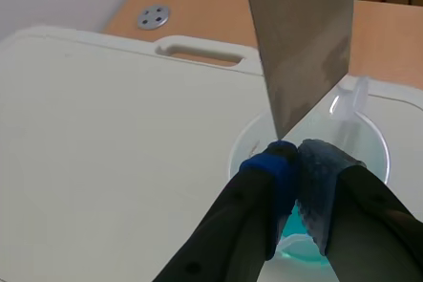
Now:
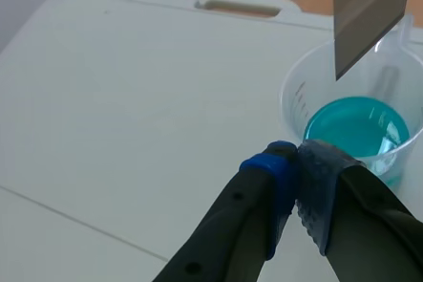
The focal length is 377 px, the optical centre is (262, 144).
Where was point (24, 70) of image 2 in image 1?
out of view
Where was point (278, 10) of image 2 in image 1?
[240, 58]
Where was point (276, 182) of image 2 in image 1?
on the gripper
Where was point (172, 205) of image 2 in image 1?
[119, 267]
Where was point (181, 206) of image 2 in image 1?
[129, 268]
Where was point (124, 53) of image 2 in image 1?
[80, 98]
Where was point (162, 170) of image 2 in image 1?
[111, 228]
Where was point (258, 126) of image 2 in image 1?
[214, 181]
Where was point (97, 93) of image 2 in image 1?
[48, 141]
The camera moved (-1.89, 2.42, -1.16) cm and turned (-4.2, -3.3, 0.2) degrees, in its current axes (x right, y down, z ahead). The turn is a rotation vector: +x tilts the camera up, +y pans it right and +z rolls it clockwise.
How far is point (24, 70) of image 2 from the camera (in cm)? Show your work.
In image 1: out of view, so can't triangulate
Depth by eye ≈ 44.7 cm
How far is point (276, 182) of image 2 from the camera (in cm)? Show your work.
In image 1: it moves with the camera, so can't triangulate
Depth by eye ≈ 10.6 cm
